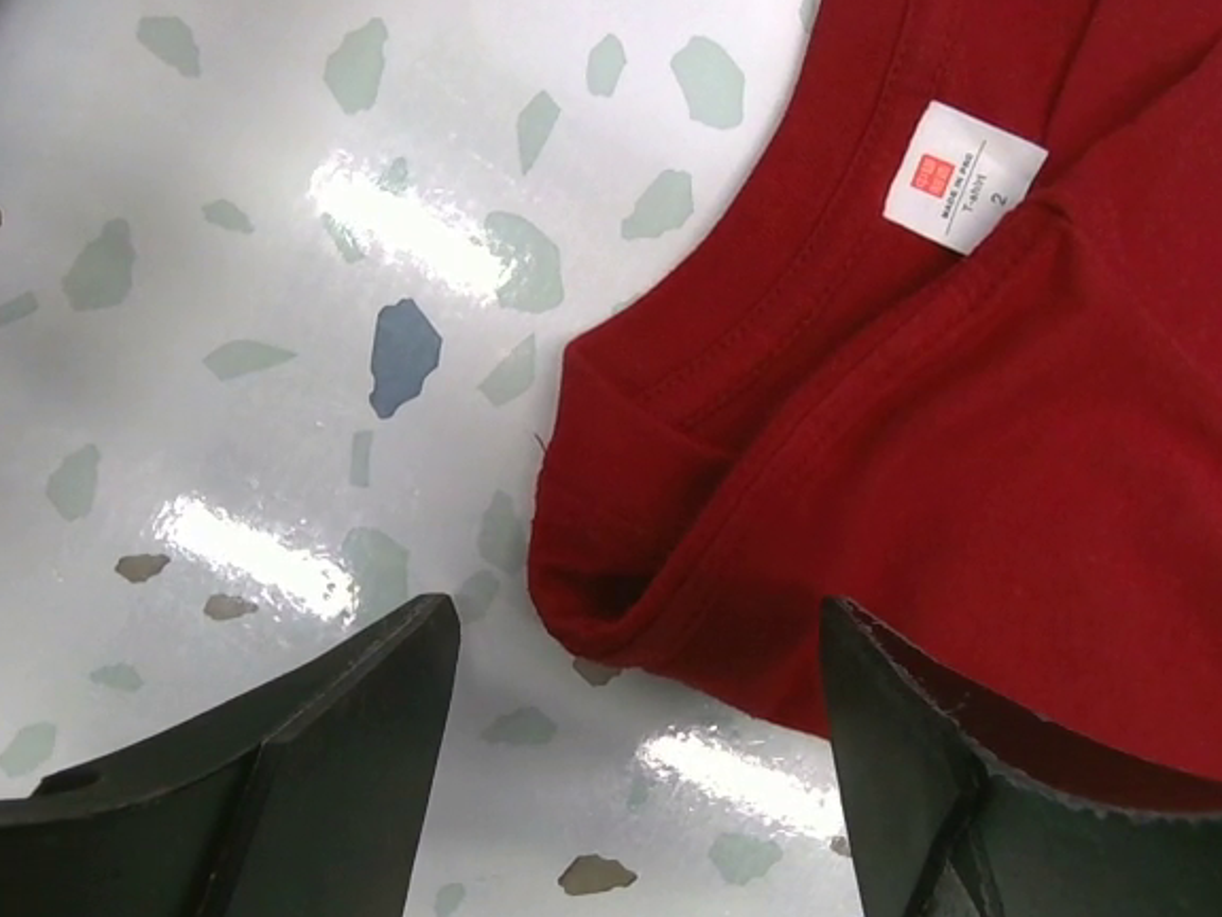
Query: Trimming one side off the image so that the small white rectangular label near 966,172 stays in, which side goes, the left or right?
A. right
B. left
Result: B. left
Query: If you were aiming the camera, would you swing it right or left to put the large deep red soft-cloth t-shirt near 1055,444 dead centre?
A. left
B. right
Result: B. right
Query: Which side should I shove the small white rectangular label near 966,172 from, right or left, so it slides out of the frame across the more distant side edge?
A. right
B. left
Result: A. right
